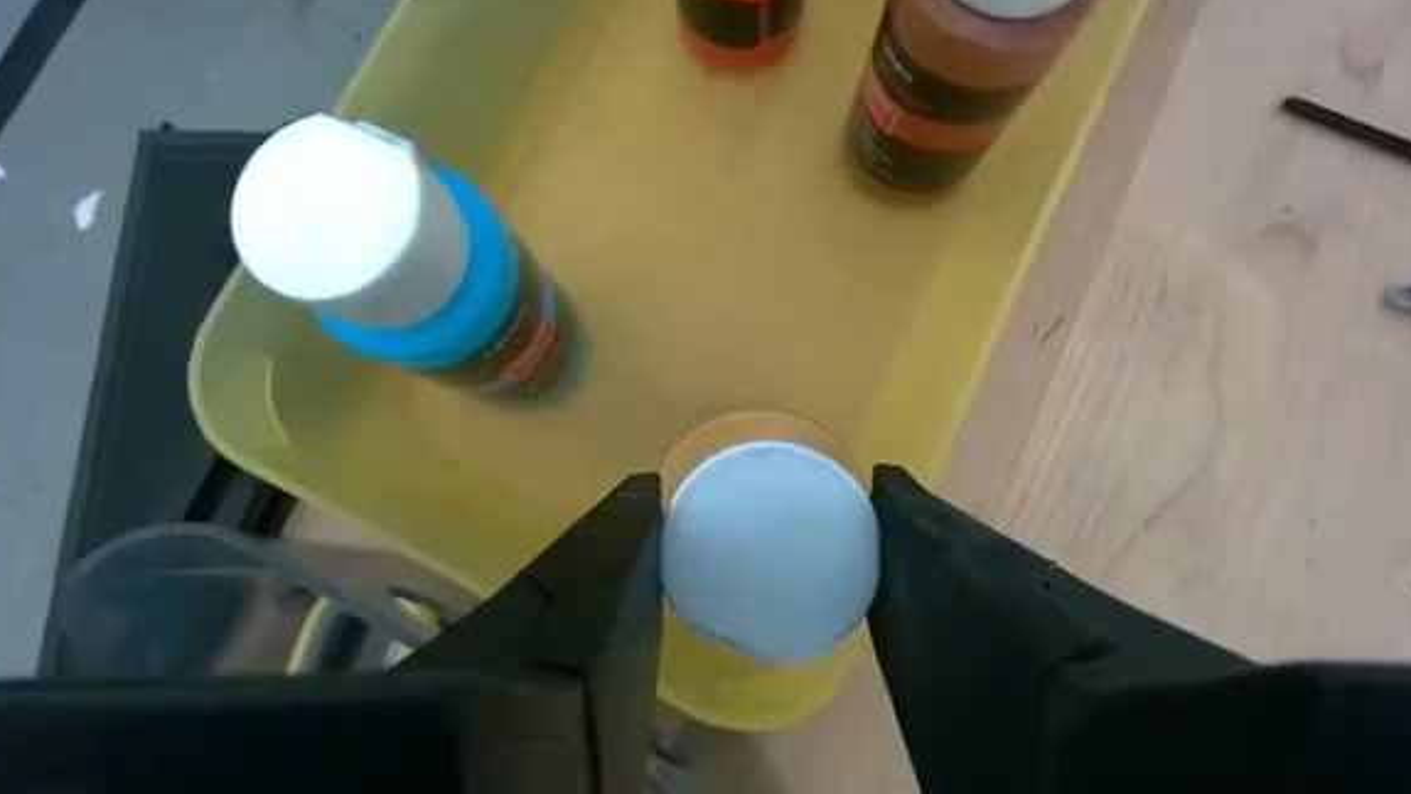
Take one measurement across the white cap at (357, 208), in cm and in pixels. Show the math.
Physical size ≈ 2.7 cm
Opposite edges: (319, 310), (387, 131)
Apparent size = √((387 − 319)² + (310 − 131)²) = 191 px
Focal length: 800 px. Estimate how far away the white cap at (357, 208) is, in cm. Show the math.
Distance from the camera = focal length × physical size ÷ apparent size = 800 × 2.7 ÷ 191 = 11.3 cm
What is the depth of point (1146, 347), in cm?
19.3
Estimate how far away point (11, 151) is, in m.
1.12
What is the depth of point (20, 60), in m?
1.14
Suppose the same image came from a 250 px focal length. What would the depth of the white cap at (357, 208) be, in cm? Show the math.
Distance from the camera = focal length × physical size ÷ apparent size = 250 × 2.7 ÷ 191 = 3.5 cm
